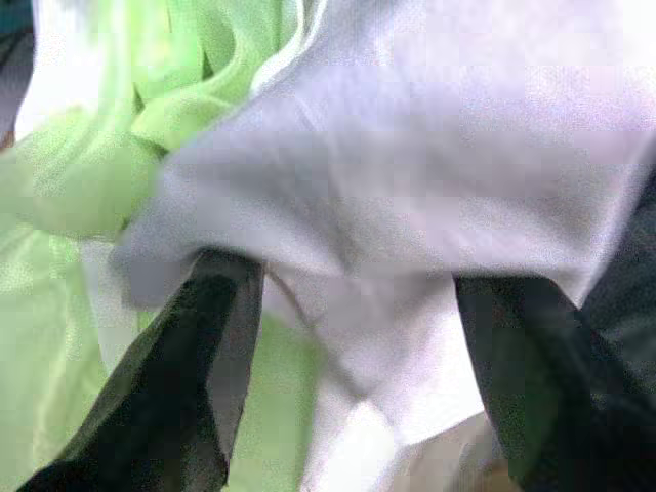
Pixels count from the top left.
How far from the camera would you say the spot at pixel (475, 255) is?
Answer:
It's roughly 7.0 cm from the lens.
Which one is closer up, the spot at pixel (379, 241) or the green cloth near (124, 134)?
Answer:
It's the spot at pixel (379, 241).
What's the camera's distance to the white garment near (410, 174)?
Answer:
About 6.5 cm from the camera.
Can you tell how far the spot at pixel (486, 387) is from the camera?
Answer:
7.8 cm, roughly.
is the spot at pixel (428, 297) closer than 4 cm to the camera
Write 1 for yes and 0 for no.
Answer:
0
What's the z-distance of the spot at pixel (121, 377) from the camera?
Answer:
Depth: 6.1 cm.
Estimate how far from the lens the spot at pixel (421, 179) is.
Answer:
Approximately 6.4 cm.
